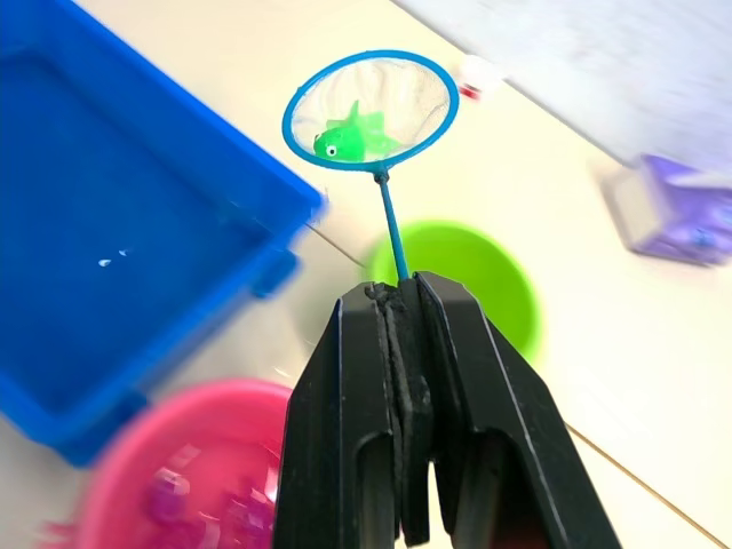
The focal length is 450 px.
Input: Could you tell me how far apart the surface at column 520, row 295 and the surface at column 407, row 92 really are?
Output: 6.5 inches
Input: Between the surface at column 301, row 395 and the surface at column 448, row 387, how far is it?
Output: 0.8 inches
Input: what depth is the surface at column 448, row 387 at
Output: 2.5 inches
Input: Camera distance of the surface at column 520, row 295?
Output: 11.6 inches
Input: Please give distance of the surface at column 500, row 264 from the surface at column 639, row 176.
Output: 12.4 inches
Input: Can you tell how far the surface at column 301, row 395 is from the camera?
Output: 2.5 inches
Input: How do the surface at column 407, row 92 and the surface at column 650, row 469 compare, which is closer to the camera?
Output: the surface at column 407, row 92
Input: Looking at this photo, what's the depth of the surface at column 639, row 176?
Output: 19.9 inches
